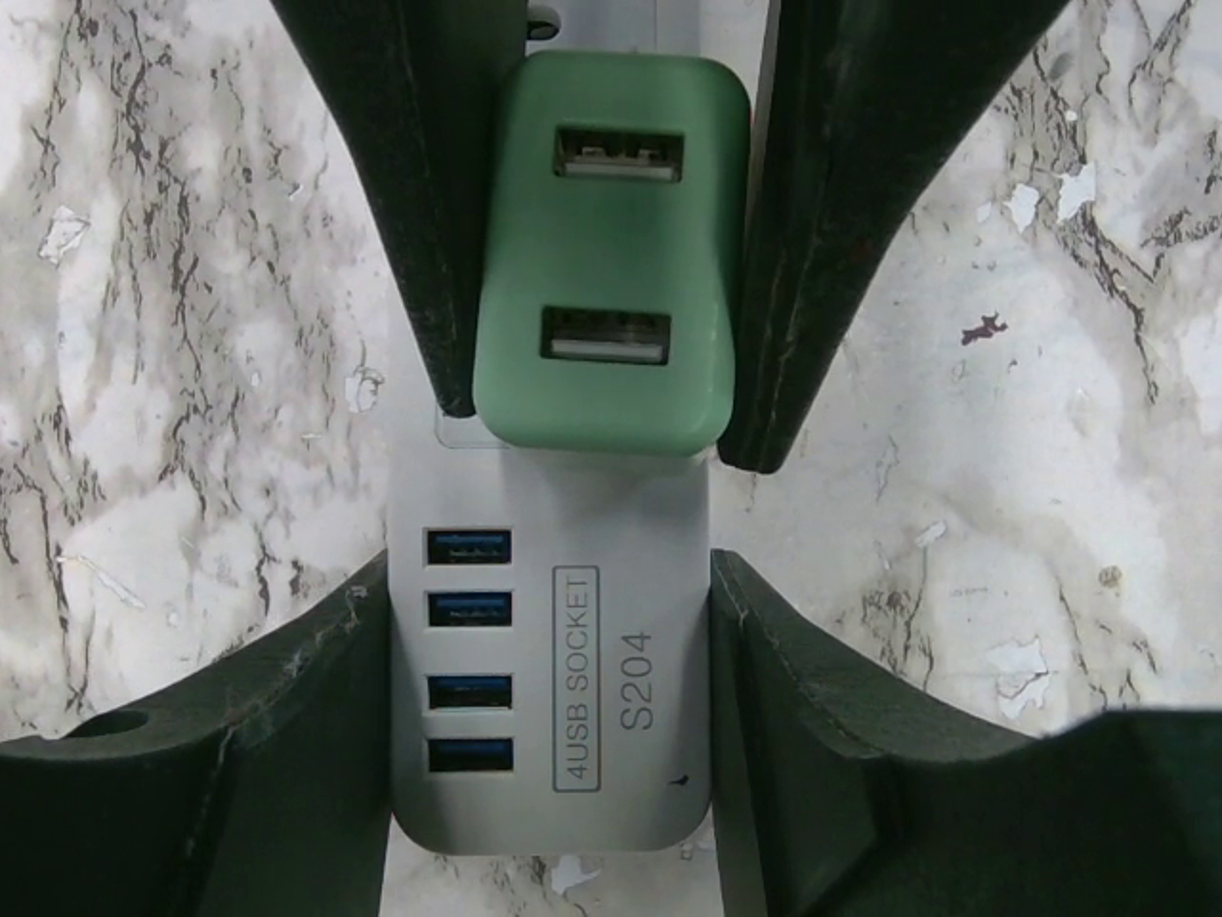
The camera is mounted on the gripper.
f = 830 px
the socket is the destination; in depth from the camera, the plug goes farther
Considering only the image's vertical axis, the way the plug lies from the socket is up.
